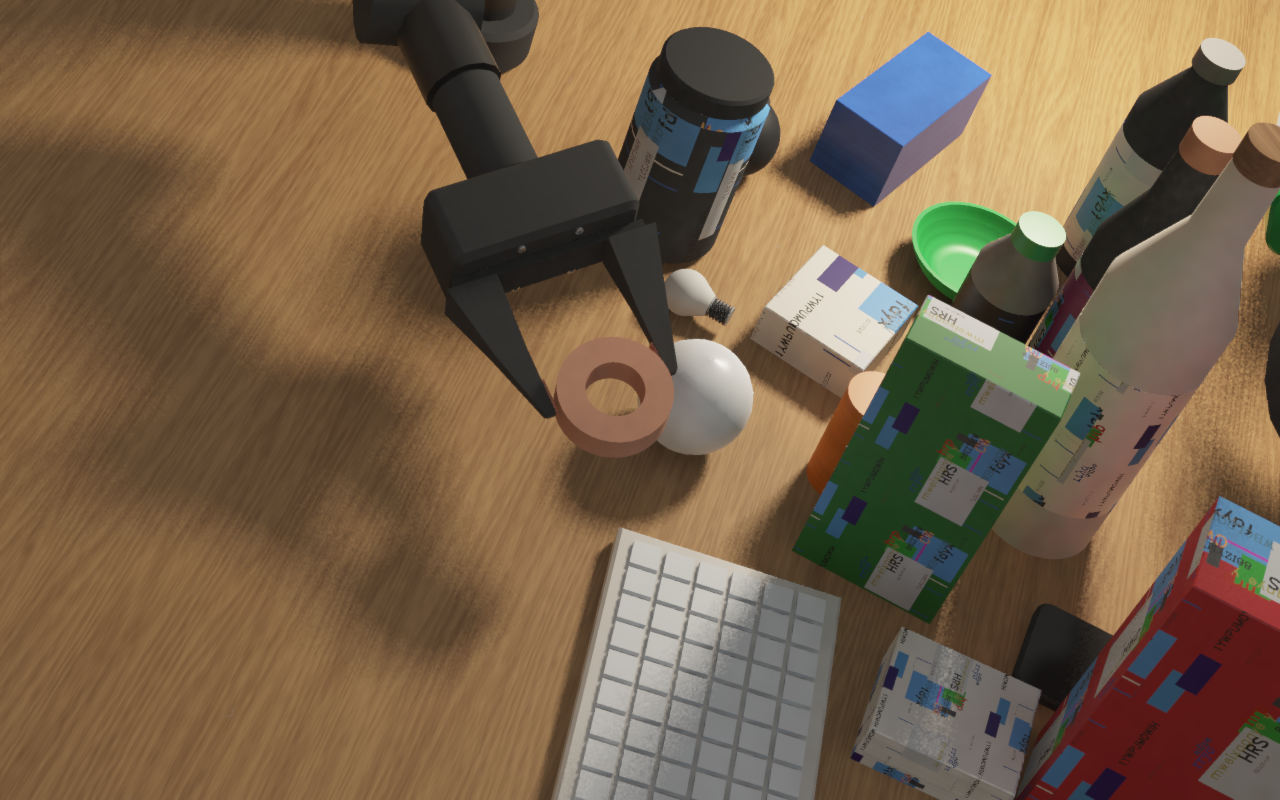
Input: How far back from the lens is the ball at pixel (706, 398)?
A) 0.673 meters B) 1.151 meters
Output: B
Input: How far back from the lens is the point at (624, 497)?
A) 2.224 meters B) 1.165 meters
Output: B
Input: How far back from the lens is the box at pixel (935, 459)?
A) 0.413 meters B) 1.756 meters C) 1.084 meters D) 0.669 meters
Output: C
